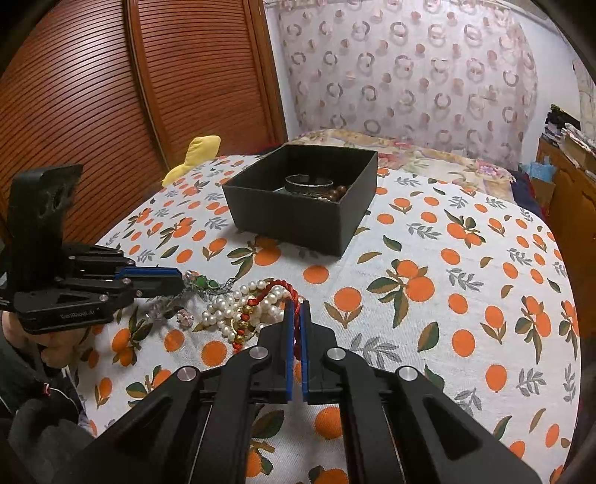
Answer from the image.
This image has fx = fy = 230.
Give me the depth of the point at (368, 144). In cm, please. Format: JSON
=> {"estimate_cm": 121}
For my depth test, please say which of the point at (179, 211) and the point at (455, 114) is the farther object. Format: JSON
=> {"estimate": "point at (455, 114)"}
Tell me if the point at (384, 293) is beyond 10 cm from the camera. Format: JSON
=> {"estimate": true}
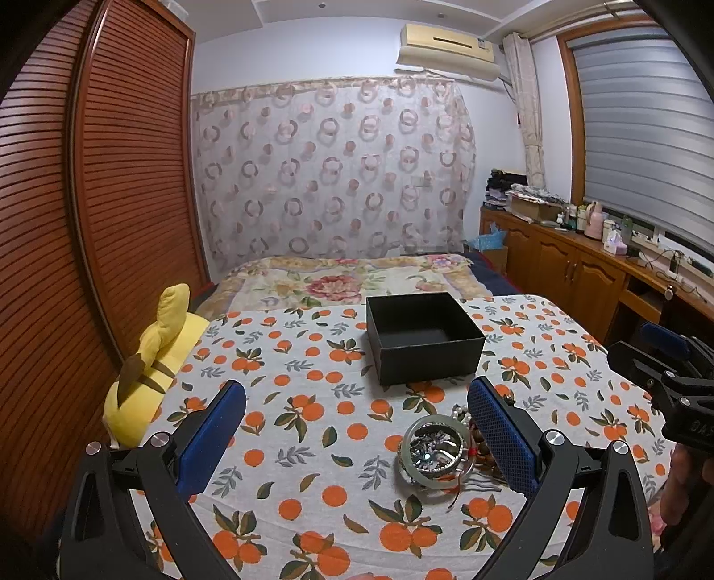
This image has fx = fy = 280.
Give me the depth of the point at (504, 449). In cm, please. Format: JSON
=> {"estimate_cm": 7}
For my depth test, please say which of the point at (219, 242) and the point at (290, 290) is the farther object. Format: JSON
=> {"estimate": "point at (219, 242)"}
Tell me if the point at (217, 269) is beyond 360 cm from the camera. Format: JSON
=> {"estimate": false}
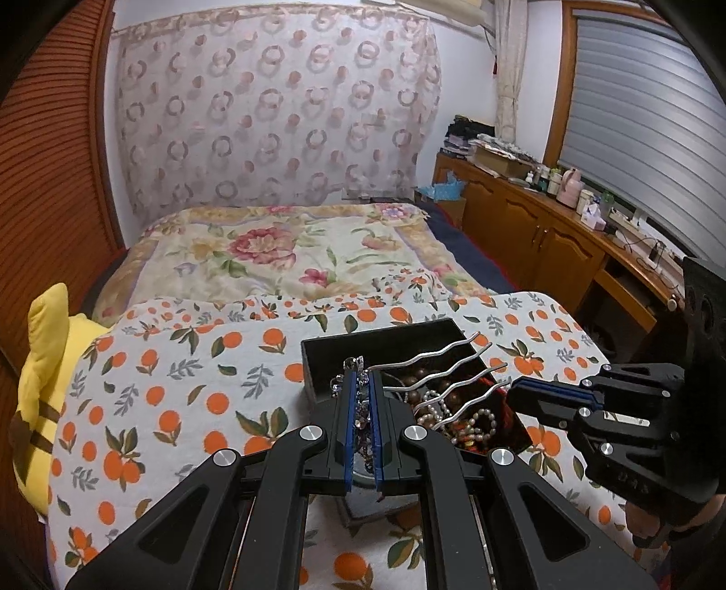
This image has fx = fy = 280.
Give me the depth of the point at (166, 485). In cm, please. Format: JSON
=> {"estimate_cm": 14}
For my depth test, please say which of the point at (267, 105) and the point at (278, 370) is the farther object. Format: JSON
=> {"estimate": "point at (267, 105)"}
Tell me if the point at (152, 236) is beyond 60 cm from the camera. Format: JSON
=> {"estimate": true}
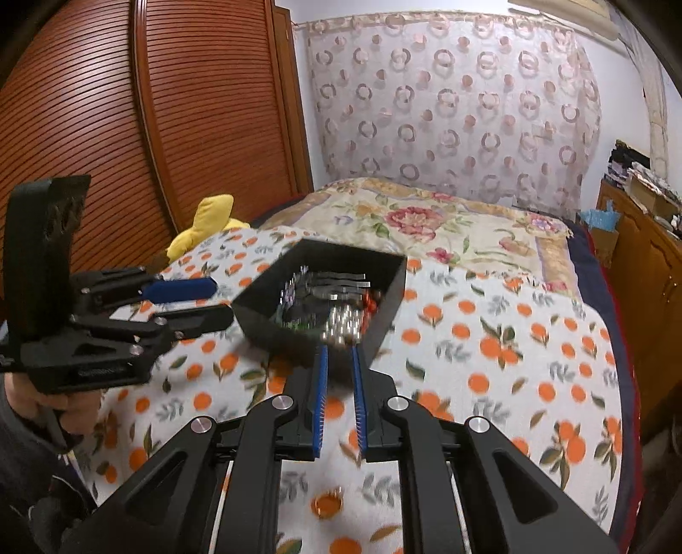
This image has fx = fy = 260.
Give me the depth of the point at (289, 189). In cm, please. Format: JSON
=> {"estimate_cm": 133}
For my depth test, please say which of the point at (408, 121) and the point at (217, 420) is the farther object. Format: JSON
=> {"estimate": "point at (408, 121)"}
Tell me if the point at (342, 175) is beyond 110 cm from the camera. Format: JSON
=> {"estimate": true}
